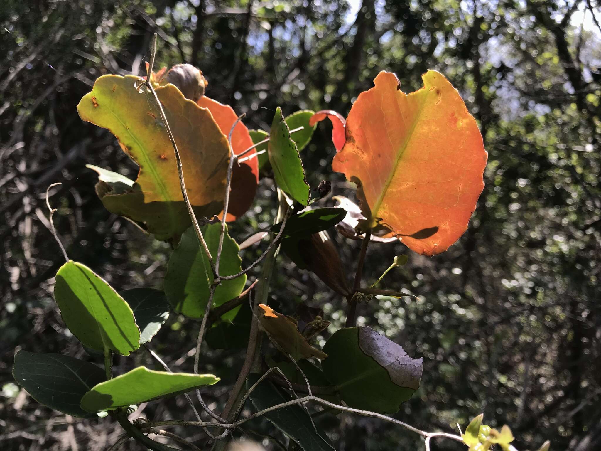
How wide is the red leaf @ (415, 160) from the gripper's point of view (cm)? Answer in JSON.
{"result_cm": 6.6}
How wide is the green leaf @ (159, 153) from the gripper's point of view (cm)? Answer in JSON.
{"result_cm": 5.1}
Pick the nearer of the red leaf @ (415, 160) and the curled orange leaf @ (239, 146). Answer in JSON.
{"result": "red leaf"}
What's the camera depth reading for the green leaf @ (159, 153) (cm)? Answer in JSON.
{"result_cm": 23.4}
